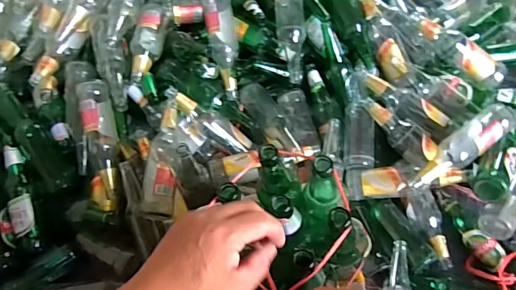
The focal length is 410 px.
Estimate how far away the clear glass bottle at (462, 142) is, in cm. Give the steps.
Opposite edges: (411, 189), (509, 108)
Actual span ≈ 26.9 cm
Span in the image = √((509 − 411)² + (189 − 108)²) = 127 px
Distance from the camera = focal length × actual span ÷ span in the image = 410 × 26.9 ÷ 127 = 86.8 cm
